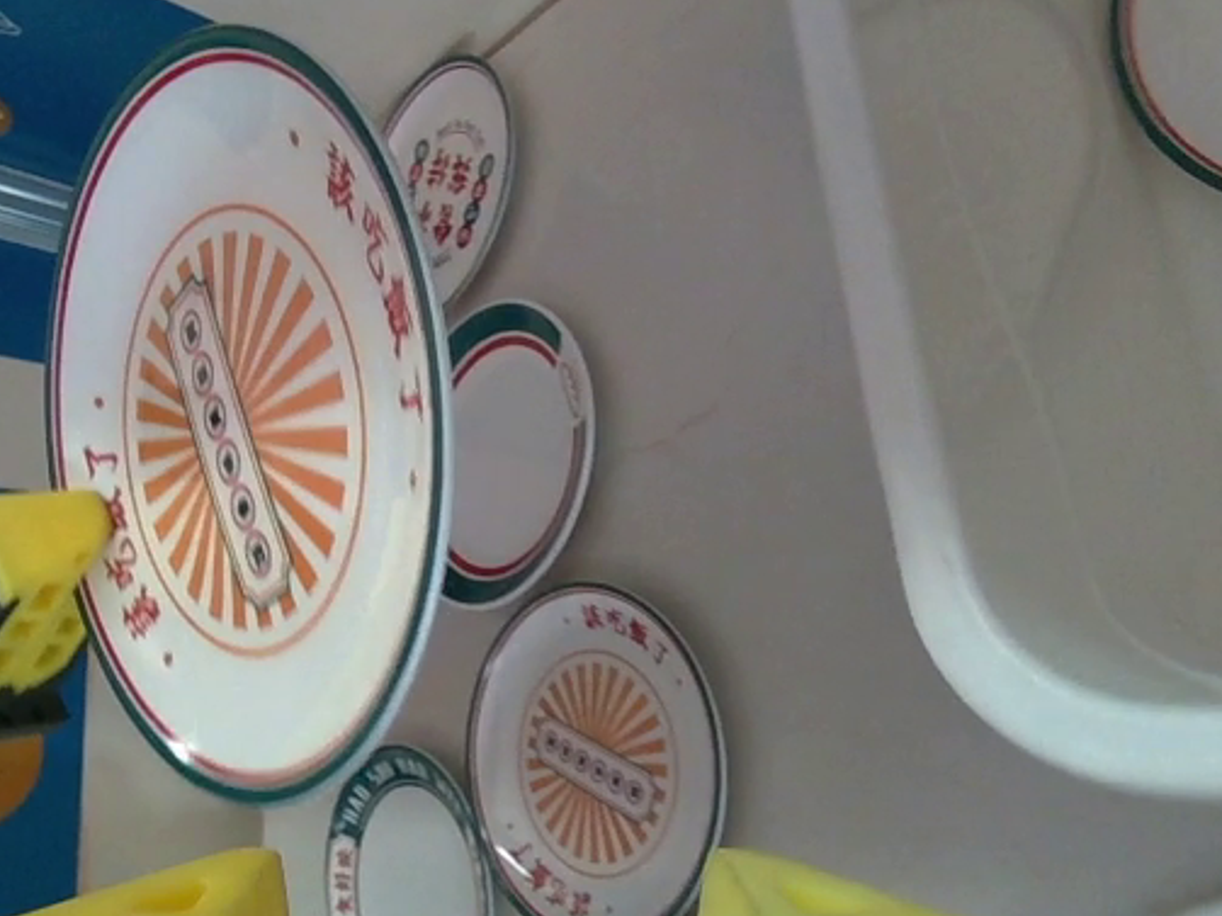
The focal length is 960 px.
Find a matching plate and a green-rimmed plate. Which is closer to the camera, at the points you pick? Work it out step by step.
Matching plate: pixel (251, 394), depth ≈ 23.1 cm
Green-rimmed plate: pixel (406, 880), depth ≈ 59.6 cm
Comparison: 23.1 < 59.6
Closer: matching plate
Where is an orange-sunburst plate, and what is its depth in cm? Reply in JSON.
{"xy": [596, 737], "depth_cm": 48.2}
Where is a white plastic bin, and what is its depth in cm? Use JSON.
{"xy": [1055, 297], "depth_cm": 33.1}
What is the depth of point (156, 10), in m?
0.588
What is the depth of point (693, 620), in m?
0.446
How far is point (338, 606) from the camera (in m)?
0.210
